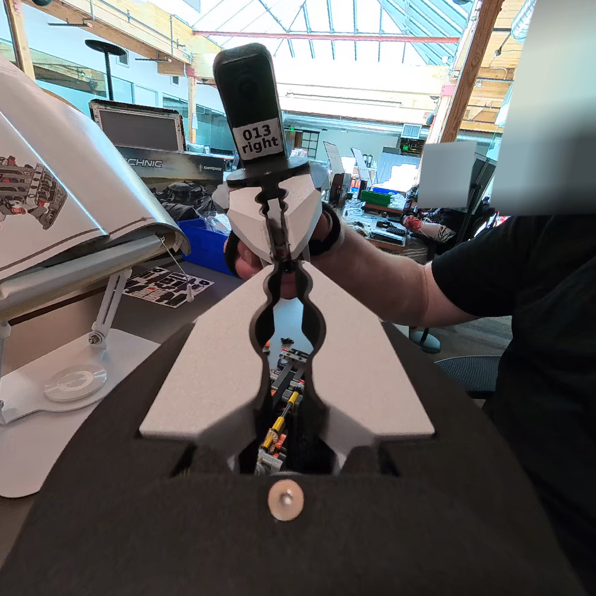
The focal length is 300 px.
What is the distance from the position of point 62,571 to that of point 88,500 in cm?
1.2

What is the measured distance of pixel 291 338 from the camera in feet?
1.709

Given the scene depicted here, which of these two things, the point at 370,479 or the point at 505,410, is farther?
the point at 505,410

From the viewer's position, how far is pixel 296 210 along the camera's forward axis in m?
0.170

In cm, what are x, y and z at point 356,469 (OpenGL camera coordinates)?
(1.1, -3.3, -5.7)

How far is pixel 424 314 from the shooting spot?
45.9 cm

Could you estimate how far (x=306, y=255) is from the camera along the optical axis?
20.0 cm

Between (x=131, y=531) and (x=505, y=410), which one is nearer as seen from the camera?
(x=131, y=531)

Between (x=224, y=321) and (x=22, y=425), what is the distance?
0.345 meters

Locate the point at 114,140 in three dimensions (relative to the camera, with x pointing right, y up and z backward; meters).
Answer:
(-0.549, 0.470, -0.857)

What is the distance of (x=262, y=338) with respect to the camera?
0.336 ft

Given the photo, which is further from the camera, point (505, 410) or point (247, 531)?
point (505, 410)

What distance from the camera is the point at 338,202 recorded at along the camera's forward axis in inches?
79.95

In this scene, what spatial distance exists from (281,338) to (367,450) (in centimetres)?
46.3

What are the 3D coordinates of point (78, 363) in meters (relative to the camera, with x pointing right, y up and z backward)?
(-0.287, -0.085, -0.376)

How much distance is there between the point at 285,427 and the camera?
30.1 cm

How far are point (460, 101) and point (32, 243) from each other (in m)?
4.344

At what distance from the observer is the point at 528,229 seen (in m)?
0.375

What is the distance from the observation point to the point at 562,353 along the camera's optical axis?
30.1cm

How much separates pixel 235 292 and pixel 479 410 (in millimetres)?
81

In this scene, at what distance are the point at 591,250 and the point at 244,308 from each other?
39.5cm
